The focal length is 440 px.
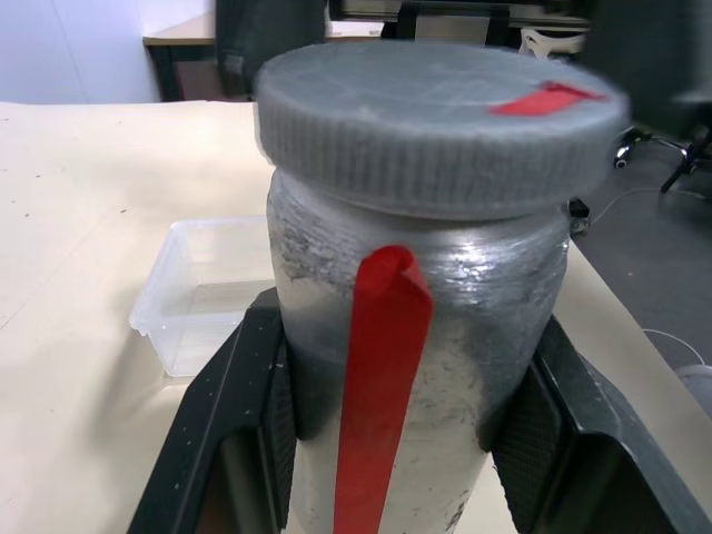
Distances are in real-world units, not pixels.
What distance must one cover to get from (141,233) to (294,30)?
1.099 feet

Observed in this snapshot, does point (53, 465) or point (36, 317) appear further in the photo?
point (36, 317)

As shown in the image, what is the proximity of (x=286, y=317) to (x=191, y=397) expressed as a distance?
18 millimetres

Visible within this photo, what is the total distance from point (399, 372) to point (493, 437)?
0.030 metres

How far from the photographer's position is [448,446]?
69 millimetres

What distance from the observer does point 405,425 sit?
64 mm

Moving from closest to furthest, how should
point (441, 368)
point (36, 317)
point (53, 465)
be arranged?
point (441, 368), point (53, 465), point (36, 317)

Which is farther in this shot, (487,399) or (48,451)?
(48,451)

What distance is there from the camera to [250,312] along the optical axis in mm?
75

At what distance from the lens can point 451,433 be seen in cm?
6.7

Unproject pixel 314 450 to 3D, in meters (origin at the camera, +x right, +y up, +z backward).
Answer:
(-0.007, -0.033, -0.079)

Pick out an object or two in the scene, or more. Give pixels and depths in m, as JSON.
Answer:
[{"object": "silvery red-striped jar", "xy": [411, 366], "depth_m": 0.058}]

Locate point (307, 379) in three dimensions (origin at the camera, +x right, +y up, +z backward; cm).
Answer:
(-0.7, -1.8, -6.9)

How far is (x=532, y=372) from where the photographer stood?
0.066m

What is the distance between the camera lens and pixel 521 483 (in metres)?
0.070

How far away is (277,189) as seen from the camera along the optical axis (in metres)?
0.062

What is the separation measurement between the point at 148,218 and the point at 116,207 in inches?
1.82

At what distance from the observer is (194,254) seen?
0.287 metres
